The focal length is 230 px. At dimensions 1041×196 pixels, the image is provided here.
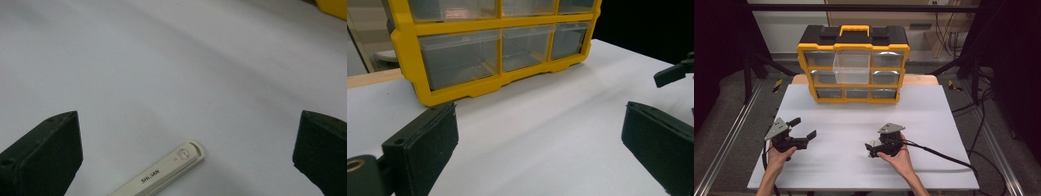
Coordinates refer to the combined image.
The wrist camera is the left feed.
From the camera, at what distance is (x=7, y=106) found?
172mm

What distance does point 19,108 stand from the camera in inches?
6.72

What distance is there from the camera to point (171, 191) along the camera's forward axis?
0.434 feet

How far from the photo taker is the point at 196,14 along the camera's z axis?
0.23 m

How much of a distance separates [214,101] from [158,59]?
6.1 centimetres

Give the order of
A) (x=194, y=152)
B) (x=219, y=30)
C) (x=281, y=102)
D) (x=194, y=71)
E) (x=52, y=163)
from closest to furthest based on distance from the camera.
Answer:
1. (x=52, y=163)
2. (x=194, y=152)
3. (x=281, y=102)
4. (x=194, y=71)
5. (x=219, y=30)

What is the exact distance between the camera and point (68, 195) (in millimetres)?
132

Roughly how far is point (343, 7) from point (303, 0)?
37 millimetres

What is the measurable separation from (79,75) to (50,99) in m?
0.03

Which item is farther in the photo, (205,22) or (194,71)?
(205,22)

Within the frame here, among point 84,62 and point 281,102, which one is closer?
point 281,102

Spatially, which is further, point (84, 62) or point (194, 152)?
point (84, 62)

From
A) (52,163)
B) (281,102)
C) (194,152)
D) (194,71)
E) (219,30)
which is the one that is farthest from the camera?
(219,30)

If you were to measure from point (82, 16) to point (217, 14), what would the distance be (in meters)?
0.14

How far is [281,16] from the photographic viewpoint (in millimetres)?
221

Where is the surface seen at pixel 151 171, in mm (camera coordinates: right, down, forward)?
(-13, 43, 133)

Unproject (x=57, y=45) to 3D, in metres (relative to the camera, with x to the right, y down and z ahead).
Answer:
(-0.109, -0.049, 0.211)

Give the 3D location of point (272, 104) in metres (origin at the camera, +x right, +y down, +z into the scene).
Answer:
(0.071, 0.005, 0.163)

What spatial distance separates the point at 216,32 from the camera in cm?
21.1

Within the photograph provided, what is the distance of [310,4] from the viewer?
23.1 cm

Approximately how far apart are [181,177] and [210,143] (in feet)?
0.10

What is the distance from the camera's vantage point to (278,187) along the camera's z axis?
131 millimetres

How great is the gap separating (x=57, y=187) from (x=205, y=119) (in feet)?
0.35
